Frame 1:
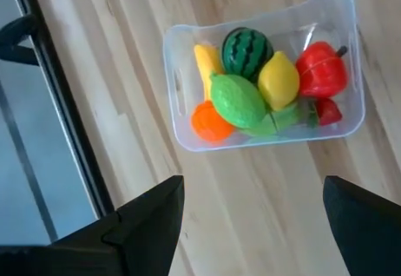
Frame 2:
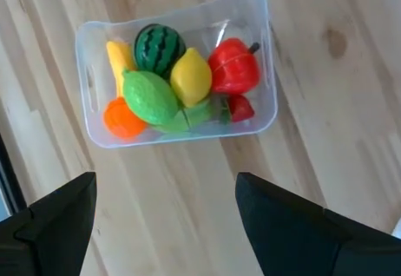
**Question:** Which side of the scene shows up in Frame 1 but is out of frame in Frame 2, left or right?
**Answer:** left

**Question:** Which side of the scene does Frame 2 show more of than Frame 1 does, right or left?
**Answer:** right

